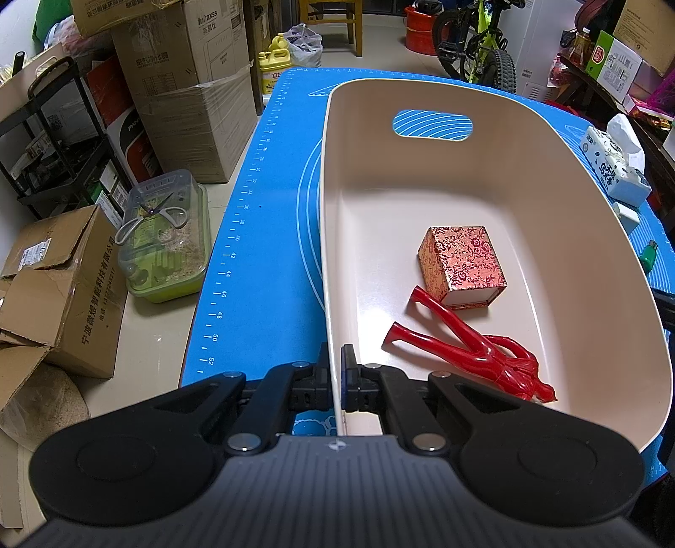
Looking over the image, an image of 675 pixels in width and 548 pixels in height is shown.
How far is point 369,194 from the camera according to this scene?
31.4 cm

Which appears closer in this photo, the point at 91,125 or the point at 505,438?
the point at 505,438

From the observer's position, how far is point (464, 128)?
40.2 cm

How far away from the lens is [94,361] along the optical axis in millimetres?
562

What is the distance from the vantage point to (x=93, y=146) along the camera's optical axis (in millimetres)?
646

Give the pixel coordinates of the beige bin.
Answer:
(329, 236)

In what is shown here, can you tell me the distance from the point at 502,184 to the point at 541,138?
7.6cm

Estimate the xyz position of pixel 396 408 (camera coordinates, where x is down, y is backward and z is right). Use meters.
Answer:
(0.033, -0.071, 0.014)

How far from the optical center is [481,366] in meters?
0.194

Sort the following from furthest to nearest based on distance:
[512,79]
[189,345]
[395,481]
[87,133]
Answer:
[87,133], [512,79], [189,345], [395,481]

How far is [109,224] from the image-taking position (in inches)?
26.41

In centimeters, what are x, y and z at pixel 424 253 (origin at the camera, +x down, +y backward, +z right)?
(-1.9, -26.0, 7.2)

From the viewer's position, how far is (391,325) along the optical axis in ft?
0.800

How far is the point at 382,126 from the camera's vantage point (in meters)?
0.268

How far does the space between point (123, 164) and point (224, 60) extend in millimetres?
450

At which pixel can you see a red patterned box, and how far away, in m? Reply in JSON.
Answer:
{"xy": [461, 264], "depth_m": 0.228}

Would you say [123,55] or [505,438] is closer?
[505,438]

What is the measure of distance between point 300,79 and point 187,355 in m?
0.479

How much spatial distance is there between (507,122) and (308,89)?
33.1 centimetres

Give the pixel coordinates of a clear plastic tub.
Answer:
(165, 240)
